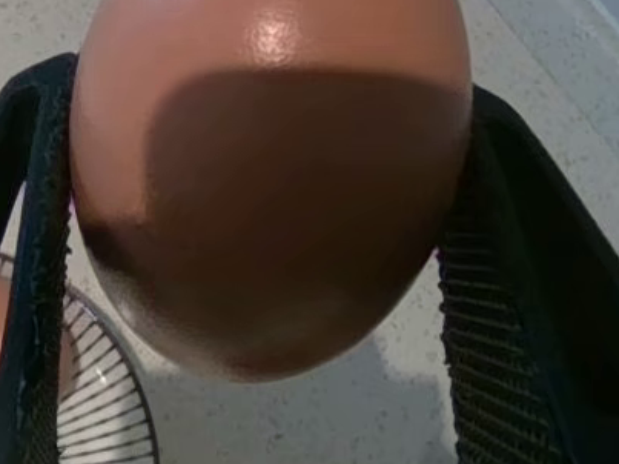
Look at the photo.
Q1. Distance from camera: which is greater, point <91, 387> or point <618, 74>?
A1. point <618, 74>

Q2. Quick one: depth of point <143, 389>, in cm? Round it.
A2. 39 cm

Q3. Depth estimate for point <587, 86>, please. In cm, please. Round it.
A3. 52 cm

